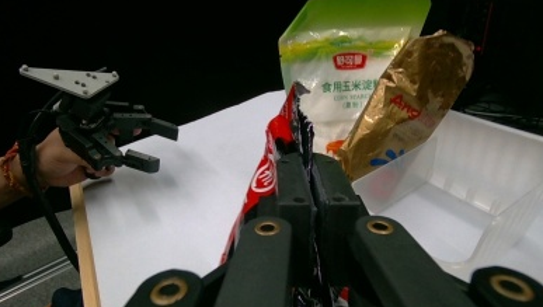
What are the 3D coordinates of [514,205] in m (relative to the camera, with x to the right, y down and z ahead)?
(0.167, 0.036, 0.203)

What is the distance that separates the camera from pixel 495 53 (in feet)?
5.501

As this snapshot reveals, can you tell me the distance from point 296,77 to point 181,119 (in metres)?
1.097

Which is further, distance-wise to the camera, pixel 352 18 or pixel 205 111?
pixel 205 111

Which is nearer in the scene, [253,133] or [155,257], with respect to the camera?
[155,257]

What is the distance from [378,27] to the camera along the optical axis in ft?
1.064

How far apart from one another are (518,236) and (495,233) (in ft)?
0.284

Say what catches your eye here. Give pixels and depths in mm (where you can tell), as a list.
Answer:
- red pouch (271,163)
- tray (487,171): 296 mm
- green-and-white pouch (348,66): 332 mm

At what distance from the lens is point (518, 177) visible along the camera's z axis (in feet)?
0.895

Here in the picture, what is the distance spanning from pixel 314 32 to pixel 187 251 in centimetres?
26.8

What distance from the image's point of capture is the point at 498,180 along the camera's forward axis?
0.952 ft

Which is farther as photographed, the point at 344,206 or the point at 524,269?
the point at 524,269

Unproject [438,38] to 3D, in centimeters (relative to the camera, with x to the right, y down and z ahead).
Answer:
(14.1, -9.7, 25.4)

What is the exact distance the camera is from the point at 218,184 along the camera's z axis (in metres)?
0.422

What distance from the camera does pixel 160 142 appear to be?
21.86 inches

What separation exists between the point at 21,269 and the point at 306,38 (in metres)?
1.575

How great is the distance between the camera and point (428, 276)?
0.175ft

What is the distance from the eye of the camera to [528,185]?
0.878 ft
